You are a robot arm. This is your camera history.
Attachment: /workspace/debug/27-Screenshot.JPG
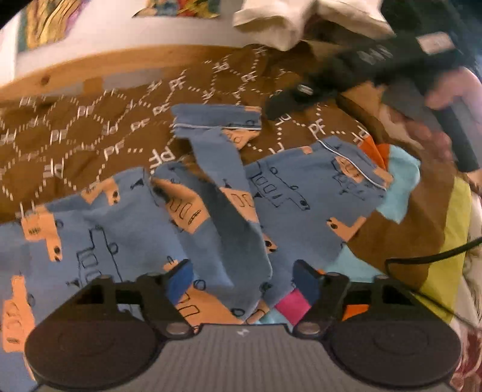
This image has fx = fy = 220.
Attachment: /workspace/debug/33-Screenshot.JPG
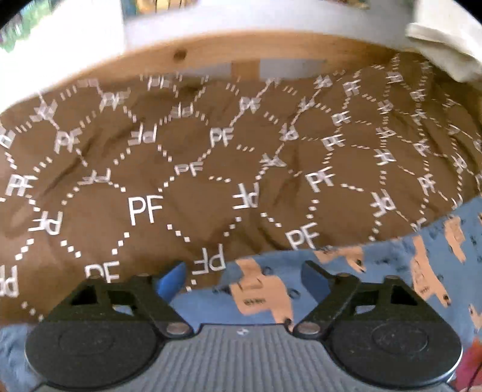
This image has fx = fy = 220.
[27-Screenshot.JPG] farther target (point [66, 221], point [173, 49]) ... point [173, 49]
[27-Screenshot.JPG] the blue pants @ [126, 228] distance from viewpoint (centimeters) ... 18.5
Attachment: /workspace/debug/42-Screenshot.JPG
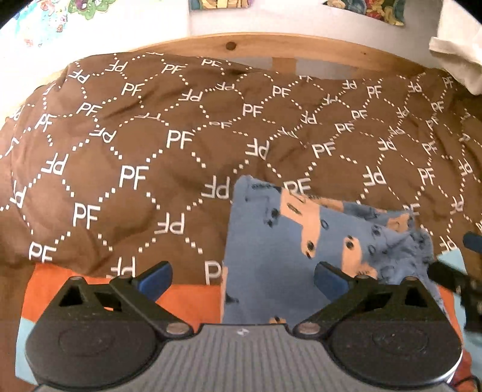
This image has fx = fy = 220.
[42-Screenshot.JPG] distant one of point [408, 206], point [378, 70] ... point [378, 70]
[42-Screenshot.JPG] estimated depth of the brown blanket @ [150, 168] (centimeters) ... 23.2
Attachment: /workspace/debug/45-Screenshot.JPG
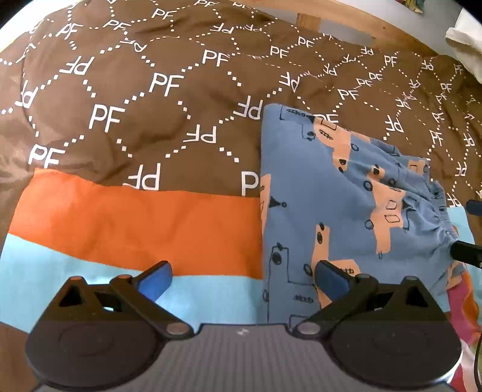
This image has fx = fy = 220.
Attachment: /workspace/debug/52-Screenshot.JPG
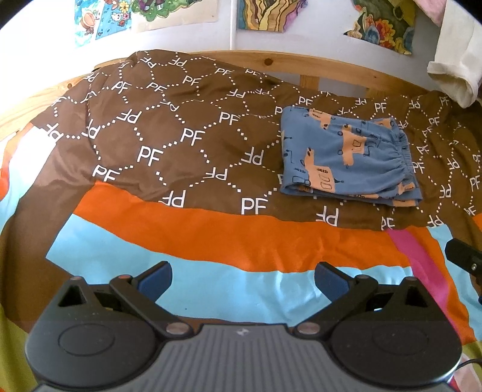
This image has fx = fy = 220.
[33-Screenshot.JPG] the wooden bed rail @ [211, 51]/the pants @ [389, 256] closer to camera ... pants
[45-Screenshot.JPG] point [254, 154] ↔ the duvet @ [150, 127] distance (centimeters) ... 10.3
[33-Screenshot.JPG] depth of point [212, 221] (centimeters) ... 20.2
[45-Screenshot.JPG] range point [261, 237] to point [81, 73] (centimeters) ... 23.1
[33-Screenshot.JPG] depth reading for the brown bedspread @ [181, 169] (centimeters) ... 22.9
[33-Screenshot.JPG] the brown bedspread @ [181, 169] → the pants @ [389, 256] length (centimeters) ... 23.3
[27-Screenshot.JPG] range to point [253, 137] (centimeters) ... 29.2
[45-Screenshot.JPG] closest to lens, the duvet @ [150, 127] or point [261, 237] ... point [261, 237]
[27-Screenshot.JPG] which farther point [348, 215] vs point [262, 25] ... point [262, 25]
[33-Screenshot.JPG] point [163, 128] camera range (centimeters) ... 24.3
